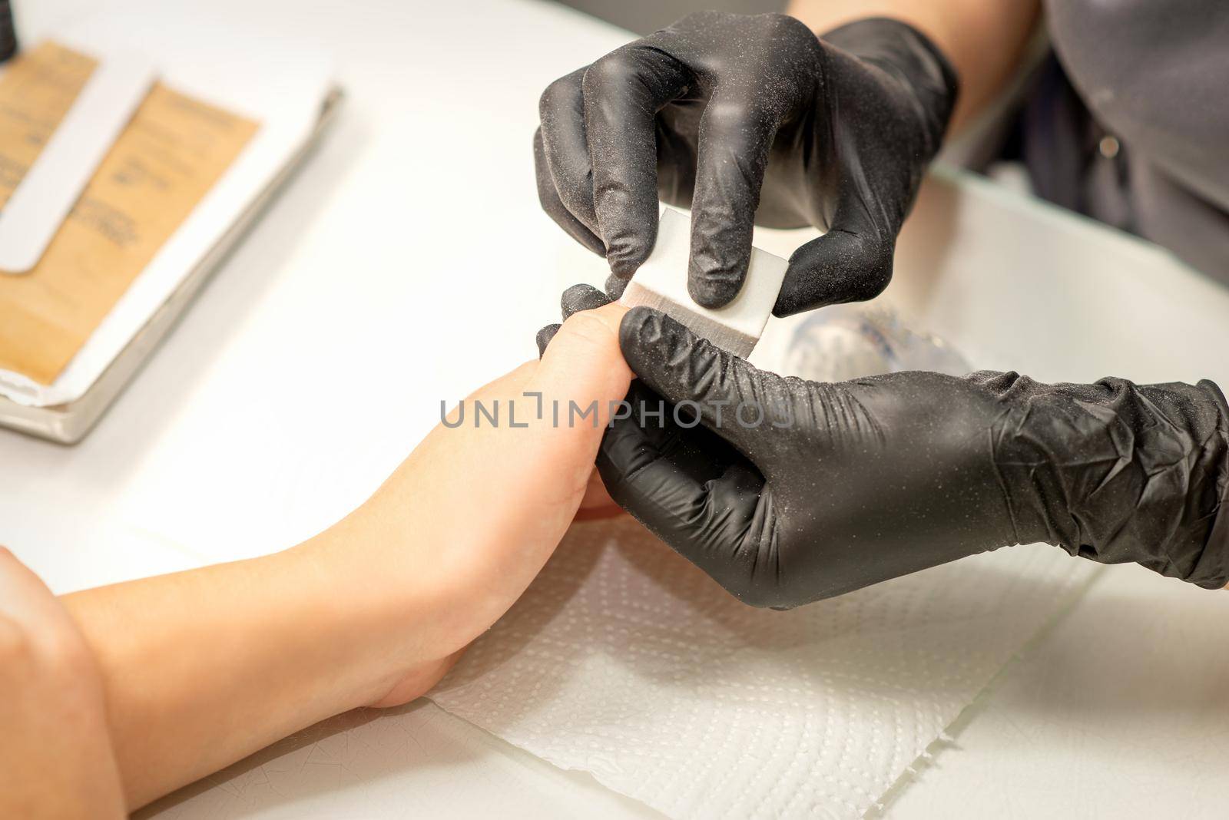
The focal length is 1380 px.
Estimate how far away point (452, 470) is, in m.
0.38
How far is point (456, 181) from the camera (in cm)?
51.4
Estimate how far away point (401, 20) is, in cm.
57.0
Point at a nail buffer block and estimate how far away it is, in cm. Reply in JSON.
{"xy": [680, 302], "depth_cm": 38.4}
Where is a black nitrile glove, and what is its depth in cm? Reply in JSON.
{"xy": [743, 143], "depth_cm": 39.0}
